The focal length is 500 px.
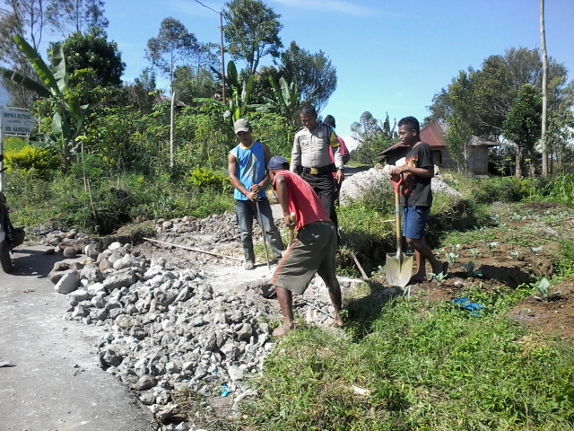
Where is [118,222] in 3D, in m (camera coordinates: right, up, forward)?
(-3.00, -0.12, 8.94)

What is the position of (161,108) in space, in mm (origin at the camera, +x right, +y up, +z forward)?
(-4384, 3756, 17531)

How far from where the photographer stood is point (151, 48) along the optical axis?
4047cm

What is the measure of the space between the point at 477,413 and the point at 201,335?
2.34m

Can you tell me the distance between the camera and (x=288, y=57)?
36.2m

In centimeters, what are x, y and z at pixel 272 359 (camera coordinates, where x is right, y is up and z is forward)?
(-12, -119, 414)

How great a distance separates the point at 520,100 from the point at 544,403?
25436mm

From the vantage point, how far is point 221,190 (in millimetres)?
11539

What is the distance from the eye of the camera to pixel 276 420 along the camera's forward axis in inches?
135

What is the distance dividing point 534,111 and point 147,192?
22.1m

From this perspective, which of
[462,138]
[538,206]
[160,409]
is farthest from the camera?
[462,138]

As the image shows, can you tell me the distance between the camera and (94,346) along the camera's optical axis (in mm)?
4395

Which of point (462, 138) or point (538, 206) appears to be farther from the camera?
point (462, 138)

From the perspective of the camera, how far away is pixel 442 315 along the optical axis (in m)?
4.68

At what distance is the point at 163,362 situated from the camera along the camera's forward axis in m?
4.13

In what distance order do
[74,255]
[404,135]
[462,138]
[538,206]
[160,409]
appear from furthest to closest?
[462,138] → [538,206] → [74,255] → [404,135] → [160,409]

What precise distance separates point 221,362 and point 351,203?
5.88m

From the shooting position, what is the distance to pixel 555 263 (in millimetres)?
6781

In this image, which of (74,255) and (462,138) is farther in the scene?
(462,138)

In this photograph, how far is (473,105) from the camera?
30578 mm

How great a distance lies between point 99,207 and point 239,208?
143 inches

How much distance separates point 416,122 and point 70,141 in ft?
34.3

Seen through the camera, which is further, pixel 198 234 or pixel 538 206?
pixel 538 206
